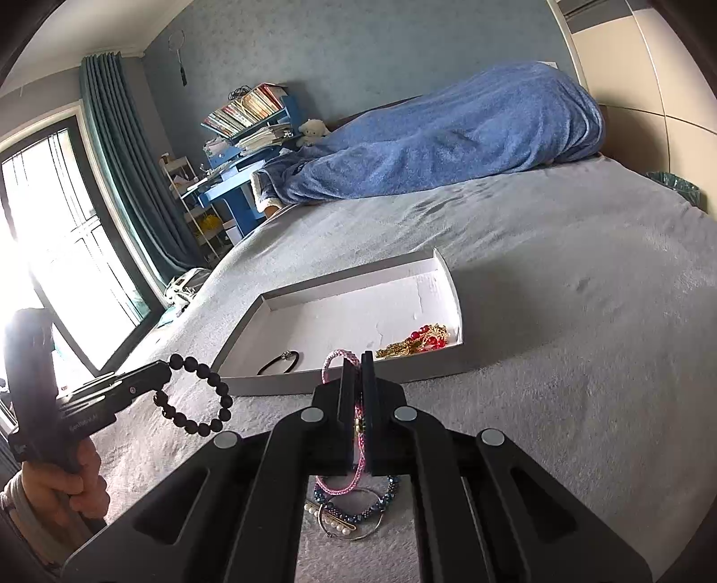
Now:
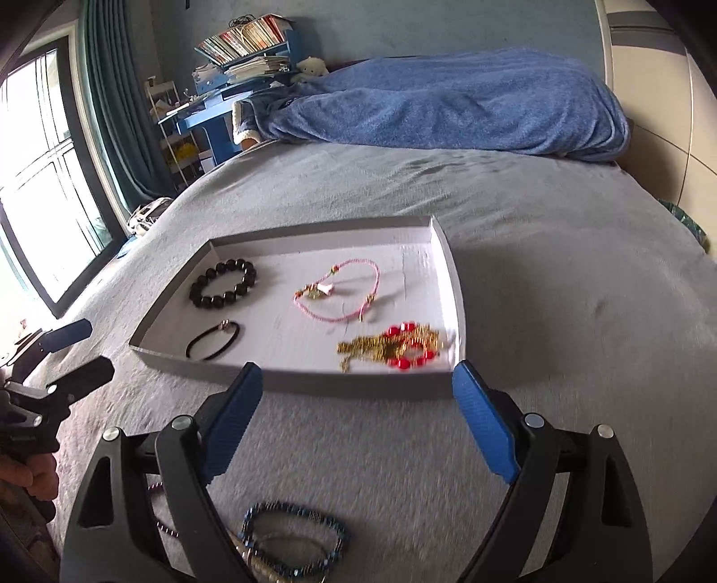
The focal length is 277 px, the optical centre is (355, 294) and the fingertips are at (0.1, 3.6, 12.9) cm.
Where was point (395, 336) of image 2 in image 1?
[416, 337]
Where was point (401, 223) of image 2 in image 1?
[412, 259]
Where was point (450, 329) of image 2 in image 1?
[454, 325]
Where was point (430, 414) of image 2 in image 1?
[449, 384]
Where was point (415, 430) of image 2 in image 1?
[439, 397]
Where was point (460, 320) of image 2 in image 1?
[457, 315]
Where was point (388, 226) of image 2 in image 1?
[402, 263]
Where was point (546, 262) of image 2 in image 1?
[533, 261]
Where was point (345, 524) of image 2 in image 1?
[395, 472]
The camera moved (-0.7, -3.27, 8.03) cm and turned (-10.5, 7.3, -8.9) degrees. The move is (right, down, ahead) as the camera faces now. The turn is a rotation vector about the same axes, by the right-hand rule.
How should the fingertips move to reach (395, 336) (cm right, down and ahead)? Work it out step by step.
In image 1: (416, 337)
Lens distortion: small
Corrected for the turn = (416, 337) rotated by (10.5, -7.3, 8.9) degrees = (376, 292)
Shift in y = 292 - 336 = -44 px
Pixels from centre = 292 - 294 = -2 px
Depth = (focal length × move down - pixels from centre × move ahead) / shift = (277 × (-3.27) - (-2) × 8.03) / (-44) = (-905.79 - (-16.06)) / (-44) = -889.73 / (-44) = 20.2 cm
Right of the camera = (x - centre x) × depth / focal length = (395 - 355) × 20.2 / 277 = 2.9 cm
Down from the camera = (y - centre y) × depth / focal length = (336 - 294) × 20.2 / 277 = 3.1 cm
Offset = (right, down, depth) - fingertips = (2.9, 3.1, 20.2) - (0.1, 3.6, 12.9) = (2.8, -0.5, 7.3) cm
Between the fingers? no
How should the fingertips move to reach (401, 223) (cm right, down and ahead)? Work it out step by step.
In image 1: (412, 259)
Lens distortion: small
Corrected for the turn = (412, 259) rotated by (10.5, -7.3, 8.9) degrees = (386, 214)
Shift in x = 386 - 401 = -15 px
Pixels from centre = 386 - 355 = 31 px
Depth = (focal length × move right - pixels from centre × move ahead) / shift = (277 × (-0.7) - 31 × 8.03) / (-15) = (-193.9 - 248.93) / (-15) = -442.83 / (-15) = 29.5 cm
Right of the camera ≈ 5.1 cm
Down from the camera ≈ -7.8 cm
Offset = (right, down, depth) - fingertips = (5.1, -7.8, 29.5) - (0.1, 3.6, 12.9) = (5.0, -11.4, 16.6) cm
Between the fingers? no
